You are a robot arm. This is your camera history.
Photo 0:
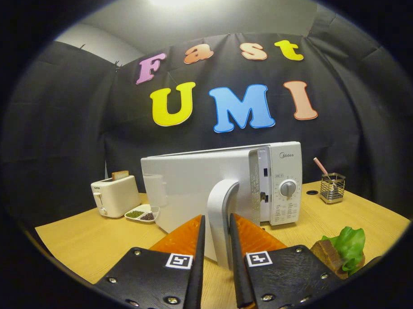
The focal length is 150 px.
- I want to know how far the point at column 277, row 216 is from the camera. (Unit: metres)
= 0.31
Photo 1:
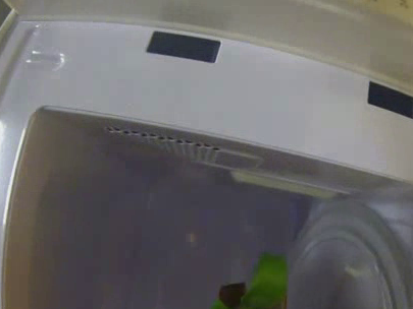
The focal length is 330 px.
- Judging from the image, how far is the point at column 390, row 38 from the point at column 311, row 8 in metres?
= 0.03
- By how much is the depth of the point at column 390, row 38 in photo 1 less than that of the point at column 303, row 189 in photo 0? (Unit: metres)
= 0.46
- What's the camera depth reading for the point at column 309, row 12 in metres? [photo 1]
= 0.10
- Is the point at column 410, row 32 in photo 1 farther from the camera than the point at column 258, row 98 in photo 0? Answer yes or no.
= No
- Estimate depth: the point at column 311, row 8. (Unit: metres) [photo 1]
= 0.10
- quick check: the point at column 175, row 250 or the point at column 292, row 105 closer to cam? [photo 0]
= point at column 175, row 250
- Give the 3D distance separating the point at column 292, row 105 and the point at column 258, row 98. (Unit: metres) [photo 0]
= 0.20
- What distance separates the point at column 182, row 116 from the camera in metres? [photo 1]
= 0.11
